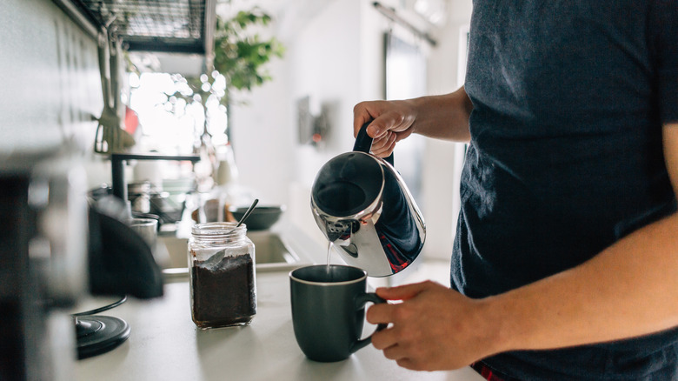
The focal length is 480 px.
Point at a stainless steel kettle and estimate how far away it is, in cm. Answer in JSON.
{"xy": [367, 210], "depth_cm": 57.1}
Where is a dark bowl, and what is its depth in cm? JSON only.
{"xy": [259, 217], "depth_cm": 129.8}
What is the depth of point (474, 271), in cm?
71.3
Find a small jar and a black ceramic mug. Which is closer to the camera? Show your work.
Small jar: pixel (222, 275), depth ≈ 65.4 cm
Black ceramic mug: pixel (330, 310), depth ≈ 53.5 cm
Comparison: 53.5 < 65.4
Closer: black ceramic mug
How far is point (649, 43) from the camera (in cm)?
54.2
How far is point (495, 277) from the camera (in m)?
0.679
